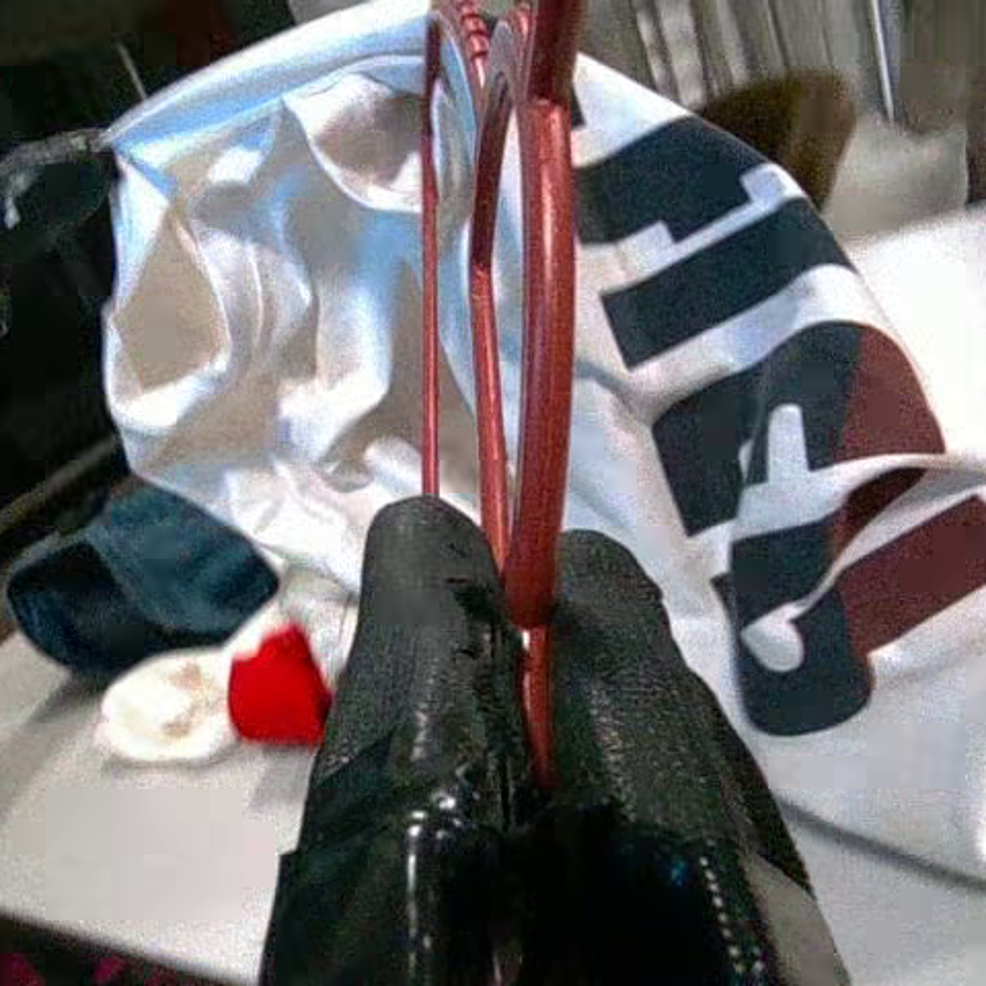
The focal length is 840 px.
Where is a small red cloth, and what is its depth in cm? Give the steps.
Pixel: (278, 687)
Edge pixels: (279, 631), (279, 742)
Size in pixels = 742 − 631 = 111 px
Real size ≈ 5.2 cm
Depth = focal length × real size / size in pixels = 840 × 5.2 / 111 = 39.4 cm
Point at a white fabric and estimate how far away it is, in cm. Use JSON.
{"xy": [263, 313], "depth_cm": 28.2}
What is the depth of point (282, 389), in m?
0.294
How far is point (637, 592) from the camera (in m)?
0.077
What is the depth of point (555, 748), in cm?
6.4
